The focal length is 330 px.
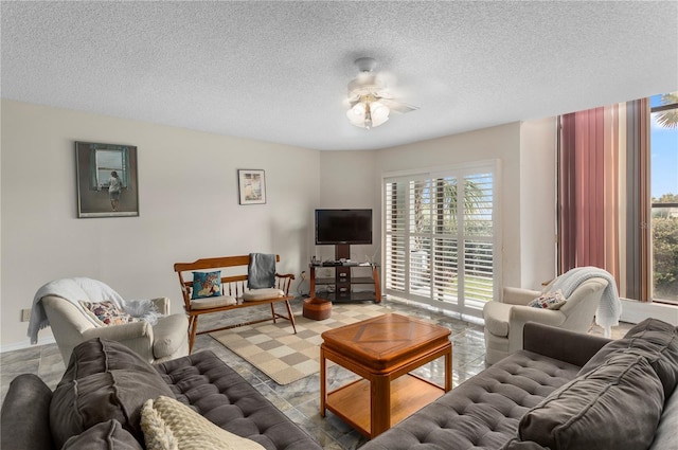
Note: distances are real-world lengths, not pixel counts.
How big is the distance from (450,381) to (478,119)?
2.79 m

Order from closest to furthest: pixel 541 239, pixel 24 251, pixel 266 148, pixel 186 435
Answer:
pixel 186 435 < pixel 24 251 < pixel 541 239 < pixel 266 148

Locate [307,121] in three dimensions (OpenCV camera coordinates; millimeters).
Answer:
(-363, -1207, 3883)

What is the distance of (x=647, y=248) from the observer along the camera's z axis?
12.0 ft

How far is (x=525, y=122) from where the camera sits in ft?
12.7

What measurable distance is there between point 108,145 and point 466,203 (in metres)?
4.27

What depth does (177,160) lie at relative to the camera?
4215 mm

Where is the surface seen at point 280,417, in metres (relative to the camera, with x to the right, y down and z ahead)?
(-0.26, 0.84, 1.45)

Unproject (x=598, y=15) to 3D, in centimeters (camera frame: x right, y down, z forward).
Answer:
(142, -115, 183)

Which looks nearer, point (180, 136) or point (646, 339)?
point (646, 339)

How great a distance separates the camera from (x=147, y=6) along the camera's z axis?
5.85ft

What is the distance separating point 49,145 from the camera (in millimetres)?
3402

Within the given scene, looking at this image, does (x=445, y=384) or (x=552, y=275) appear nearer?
(x=445, y=384)

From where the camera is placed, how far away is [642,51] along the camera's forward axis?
87.4 inches

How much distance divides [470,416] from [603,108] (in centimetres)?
409

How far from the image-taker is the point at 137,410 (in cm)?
98

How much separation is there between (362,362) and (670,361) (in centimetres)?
137

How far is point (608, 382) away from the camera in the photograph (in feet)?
3.35

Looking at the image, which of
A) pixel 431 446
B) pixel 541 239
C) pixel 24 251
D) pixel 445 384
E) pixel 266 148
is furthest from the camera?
pixel 266 148

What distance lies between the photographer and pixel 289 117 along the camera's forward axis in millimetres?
3719

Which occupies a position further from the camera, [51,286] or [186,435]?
[51,286]

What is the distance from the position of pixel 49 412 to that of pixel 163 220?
11.1 feet

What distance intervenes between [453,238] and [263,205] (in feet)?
9.10
